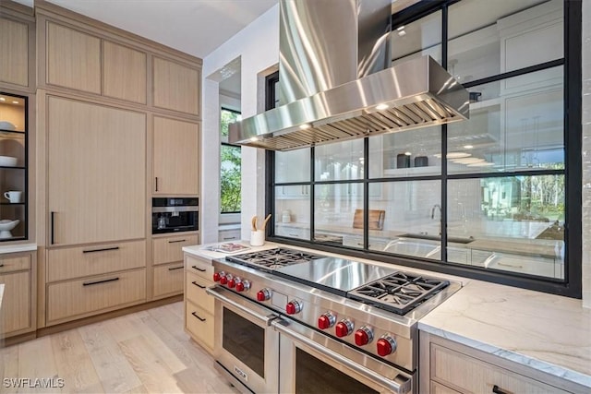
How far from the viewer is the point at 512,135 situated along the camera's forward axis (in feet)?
4.98

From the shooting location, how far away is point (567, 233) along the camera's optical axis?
1225mm

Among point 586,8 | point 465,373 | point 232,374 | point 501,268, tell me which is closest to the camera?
point 465,373

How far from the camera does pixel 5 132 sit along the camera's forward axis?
8.29 feet

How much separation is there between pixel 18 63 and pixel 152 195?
1.57 metres

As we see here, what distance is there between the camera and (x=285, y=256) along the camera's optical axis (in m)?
1.96

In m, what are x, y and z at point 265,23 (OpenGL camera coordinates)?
(-0.27, 1.55, -2.53)

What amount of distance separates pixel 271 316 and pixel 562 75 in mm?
1803

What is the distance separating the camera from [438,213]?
1.89m

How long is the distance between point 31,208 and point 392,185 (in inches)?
123

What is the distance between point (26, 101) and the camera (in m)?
2.54

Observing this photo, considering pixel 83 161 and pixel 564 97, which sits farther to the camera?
pixel 83 161

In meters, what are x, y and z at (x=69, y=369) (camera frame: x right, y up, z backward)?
(-1.63, -1.25, -2.04)

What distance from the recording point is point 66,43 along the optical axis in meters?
2.60

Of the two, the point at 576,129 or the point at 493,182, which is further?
the point at 493,182

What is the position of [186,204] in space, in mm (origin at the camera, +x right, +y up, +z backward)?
(-1316, -90, -3436)

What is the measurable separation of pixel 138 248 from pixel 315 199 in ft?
6.61

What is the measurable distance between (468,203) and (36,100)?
11.5ft

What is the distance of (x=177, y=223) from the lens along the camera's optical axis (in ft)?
11.0

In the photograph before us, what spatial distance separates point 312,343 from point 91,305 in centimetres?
257

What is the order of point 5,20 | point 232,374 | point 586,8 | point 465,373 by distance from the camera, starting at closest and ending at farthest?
point 465,373
point 586,8
point 232,374
point 5,20

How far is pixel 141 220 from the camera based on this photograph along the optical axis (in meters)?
3.04
